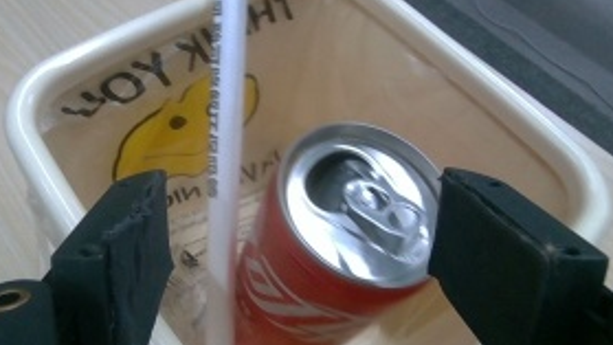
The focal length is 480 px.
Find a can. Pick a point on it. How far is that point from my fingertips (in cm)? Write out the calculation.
Where the fingertips would meet: at (296, 194), depth: about 11.2 cm
Can: at (335, 253), depth: about 12.9 cm
Ahead = object depth - fingertip depth = 12.9 - 11.2 = 1.7 cm
Right of the fingertips: about 1.2 cm
Down from the fingertips: about 1.7 cm
Total distance = sqrt(ahead^2 + right^2 + down^2) = sqrt(1.7^2 + 1.2^2 + 1.7^2) = 2.7 cm
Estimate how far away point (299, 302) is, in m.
0.14
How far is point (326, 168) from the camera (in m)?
0.14
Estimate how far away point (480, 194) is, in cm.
8.6
